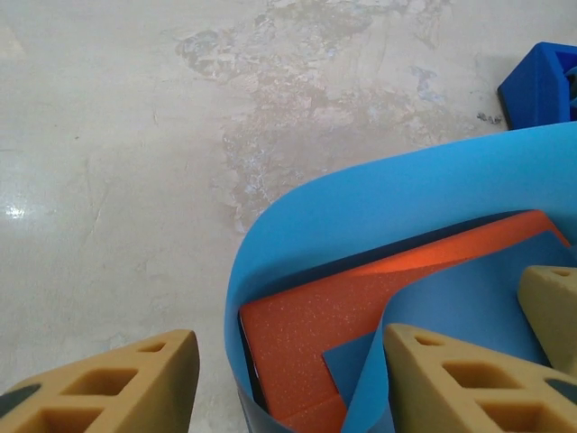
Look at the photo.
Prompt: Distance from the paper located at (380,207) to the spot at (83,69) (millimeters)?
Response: 366 mm.

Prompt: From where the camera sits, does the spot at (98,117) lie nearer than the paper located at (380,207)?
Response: No.

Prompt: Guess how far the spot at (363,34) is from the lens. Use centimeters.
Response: 43.9 cm.

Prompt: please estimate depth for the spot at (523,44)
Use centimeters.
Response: 46.9 cm.

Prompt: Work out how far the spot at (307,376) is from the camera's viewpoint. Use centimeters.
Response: 11.5 cm.

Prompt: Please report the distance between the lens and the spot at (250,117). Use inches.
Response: 14.0 in.

